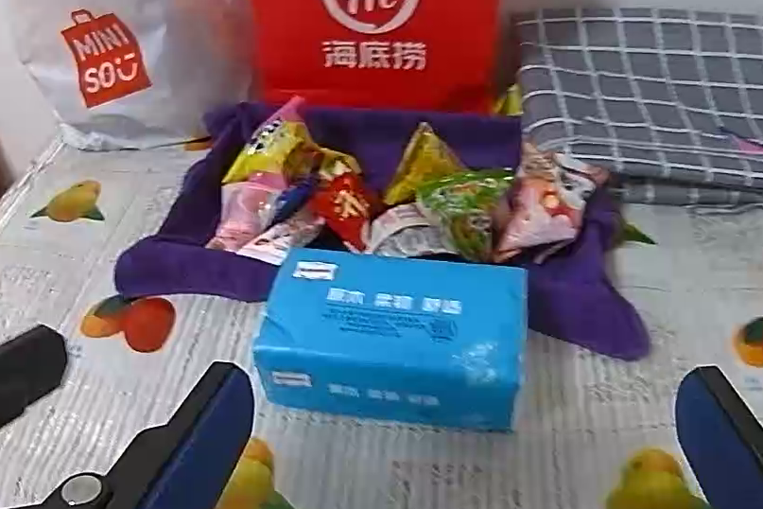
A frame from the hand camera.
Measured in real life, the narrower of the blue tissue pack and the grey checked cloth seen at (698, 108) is the blue tissue pack.
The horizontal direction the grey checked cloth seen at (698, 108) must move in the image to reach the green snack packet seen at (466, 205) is left.
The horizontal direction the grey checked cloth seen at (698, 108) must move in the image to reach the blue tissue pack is left.
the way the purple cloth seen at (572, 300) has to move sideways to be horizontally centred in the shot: left.
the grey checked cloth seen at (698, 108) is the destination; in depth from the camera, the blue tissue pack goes farther
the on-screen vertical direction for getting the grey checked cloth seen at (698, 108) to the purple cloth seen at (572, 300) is down
